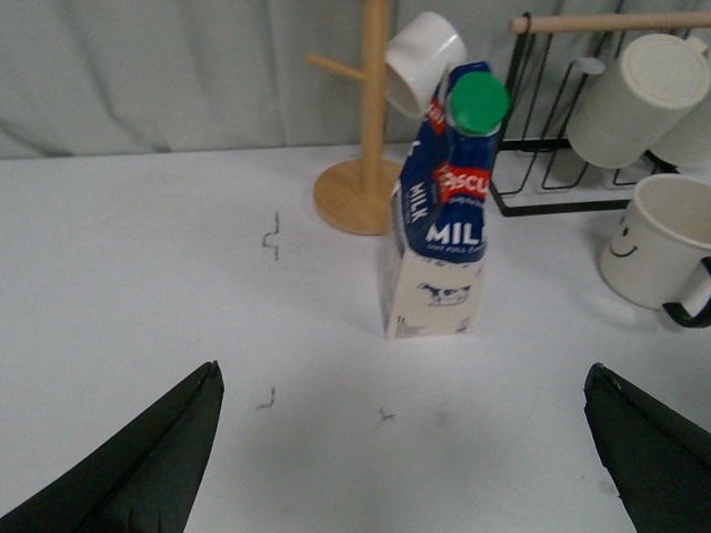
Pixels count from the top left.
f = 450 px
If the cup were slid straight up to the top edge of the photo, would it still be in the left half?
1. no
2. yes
1
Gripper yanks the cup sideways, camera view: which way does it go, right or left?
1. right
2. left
2
